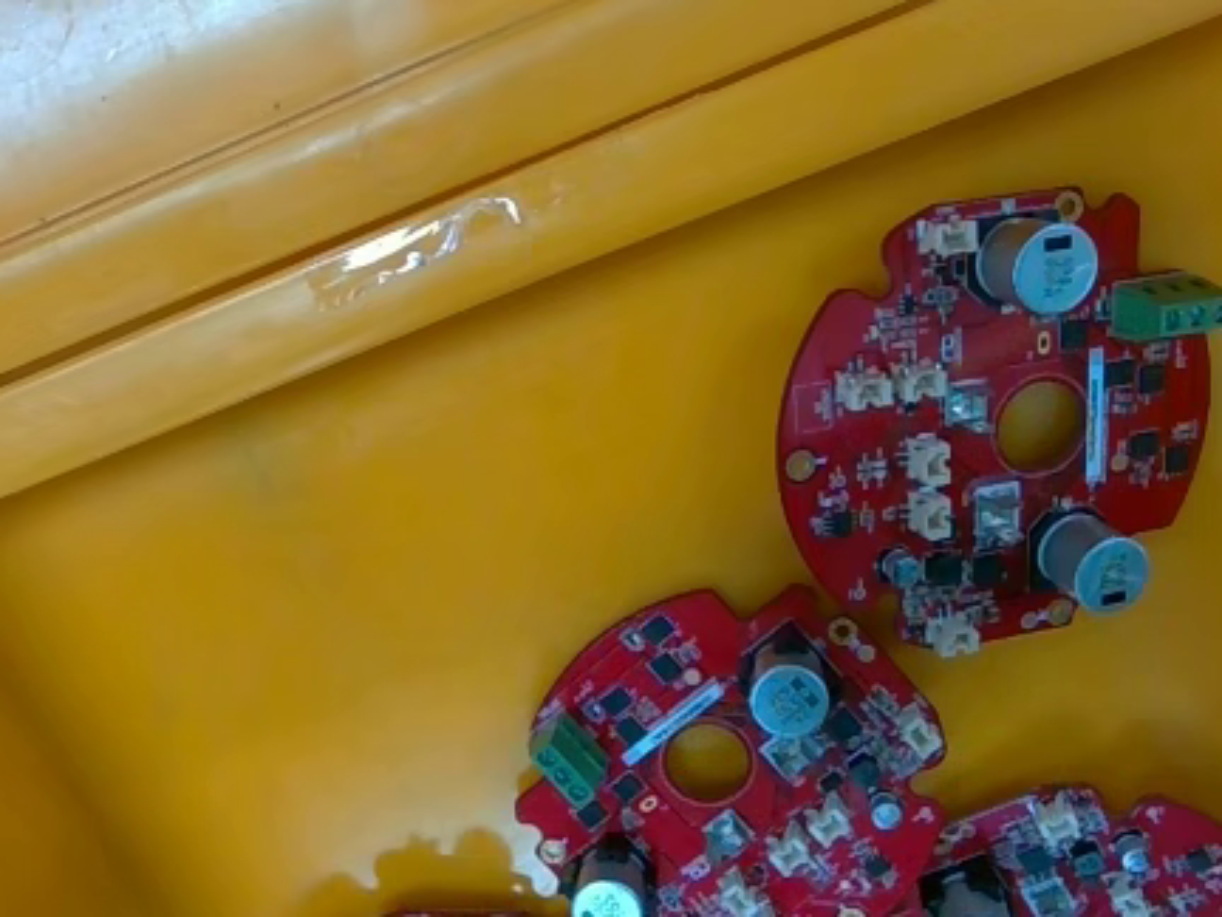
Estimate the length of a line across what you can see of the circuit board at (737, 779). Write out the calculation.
Actual size ≈ 7.2 cm
Endpoints: (649, 868), (871, 646)
Size in pixels = √((871 - 649)² + (868 - 646)²) = 314 px
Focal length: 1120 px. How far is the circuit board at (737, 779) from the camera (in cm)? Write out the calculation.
Depth = focal length · actual size / size in pixels = 1120 · 7.2 / 314 = 25.7 cm
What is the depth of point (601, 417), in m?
0.227
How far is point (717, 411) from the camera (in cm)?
22.7
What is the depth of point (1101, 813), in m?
0.244
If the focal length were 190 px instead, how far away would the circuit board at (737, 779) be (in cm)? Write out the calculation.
Depth = focal length · actual size / size in pixels = 190 · 7.2 / 314 = 4.4 cm
